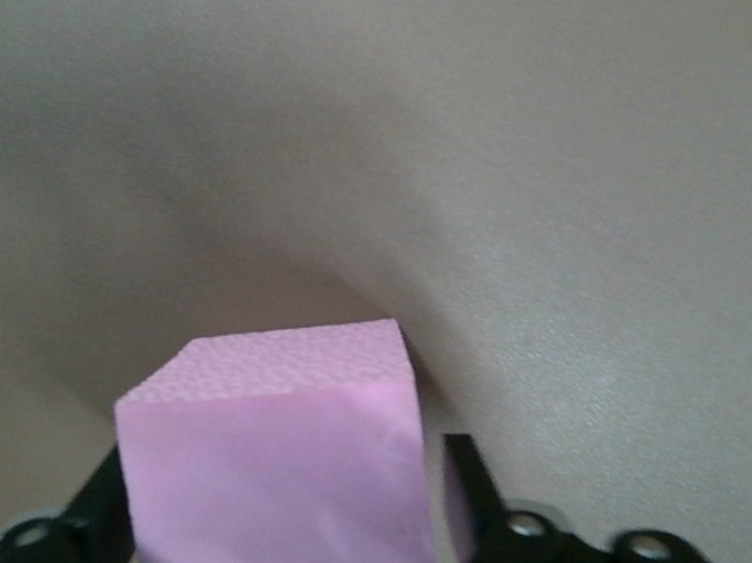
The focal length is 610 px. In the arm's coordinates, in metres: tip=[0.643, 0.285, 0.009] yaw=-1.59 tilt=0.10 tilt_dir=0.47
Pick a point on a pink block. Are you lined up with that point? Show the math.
Pink block: at (281, 472)
Going straight down, the gripper lands at: (298, 452)
Offset right in the picture ≈ 0.002 m
Offset up in the picture ≈ 0.015 m, ignoring height (the point only appears below the landing spot because of the viewpoint)
Picture right, in the arm's axes = (cos(yaw), sin(yaw)) = (cos(-1.59), sin(-1.59)) = (-0.019, -1.000)
Picture up, in the arm's axes = (-sin(yaw), cos(yaw)) = (1.000, -0.019)
Move = offset right · picture right + offset up · picture up = 0.002 · (-0.019, -1.000) + 0.015 · (1.000, -0.019) = (0.015, -0.002) m
Goal = tip + move = (0.643, 0.285) + (0.015, -0.002) = (0.658, 0.283) m
Length of the move = √(0.015² + (-0.002)²) = 0.015 m
Lined up (within 0.02 m)? 0.015 < 0.02, so yes
